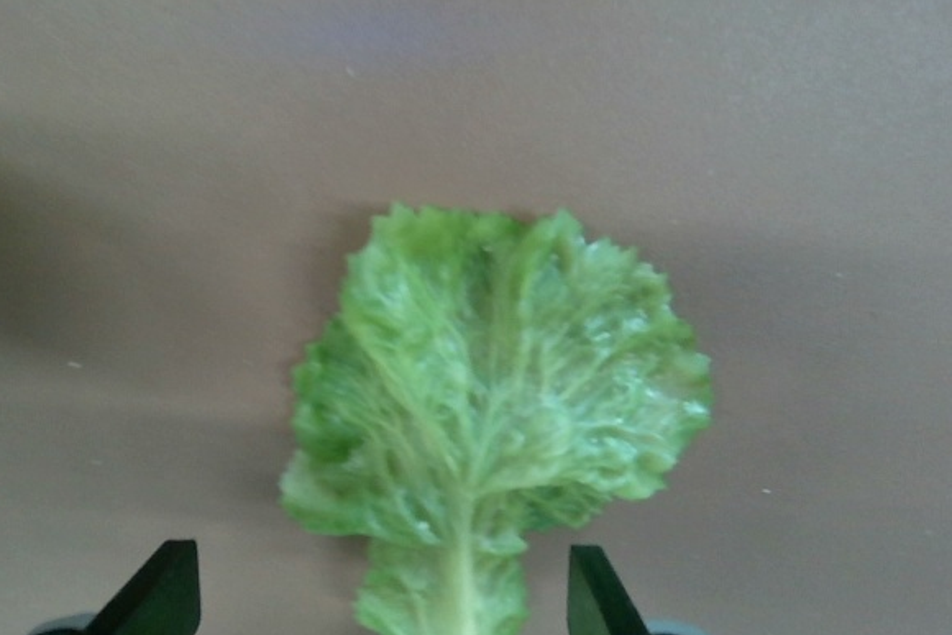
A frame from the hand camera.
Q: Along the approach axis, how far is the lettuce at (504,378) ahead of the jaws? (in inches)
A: roughly 0.3 inches
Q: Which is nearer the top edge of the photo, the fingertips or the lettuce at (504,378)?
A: the lettuce at (504,378)
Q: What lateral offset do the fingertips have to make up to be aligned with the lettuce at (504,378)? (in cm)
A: right 3.0 centimeters
